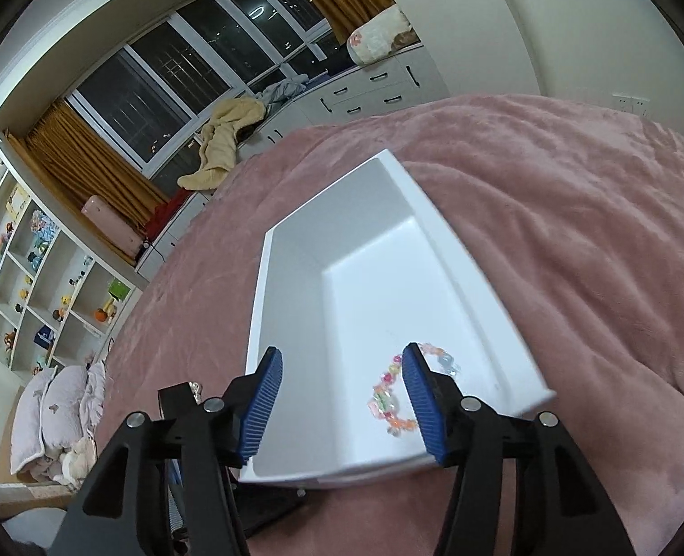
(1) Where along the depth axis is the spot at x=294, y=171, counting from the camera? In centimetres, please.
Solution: 65.6 centimetres
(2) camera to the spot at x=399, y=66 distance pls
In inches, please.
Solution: 44.9 inches
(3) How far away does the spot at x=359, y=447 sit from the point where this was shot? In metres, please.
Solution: 0.210 metres
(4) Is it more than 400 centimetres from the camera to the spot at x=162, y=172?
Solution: no
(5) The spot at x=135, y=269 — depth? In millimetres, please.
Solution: 1501 millimetres
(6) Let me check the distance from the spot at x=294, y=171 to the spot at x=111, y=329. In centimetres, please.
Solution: 143.3 centimetres
